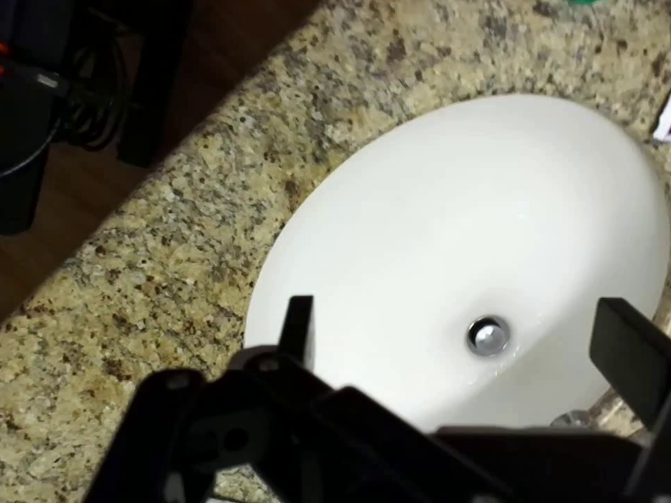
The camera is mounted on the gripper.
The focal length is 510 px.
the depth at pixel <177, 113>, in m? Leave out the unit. 1.30
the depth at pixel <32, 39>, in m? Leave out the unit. 0.48
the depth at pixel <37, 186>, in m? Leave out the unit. 0.52
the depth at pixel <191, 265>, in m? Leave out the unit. 0.42
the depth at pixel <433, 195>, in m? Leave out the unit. 0.43
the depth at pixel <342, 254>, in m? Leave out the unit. 0.44
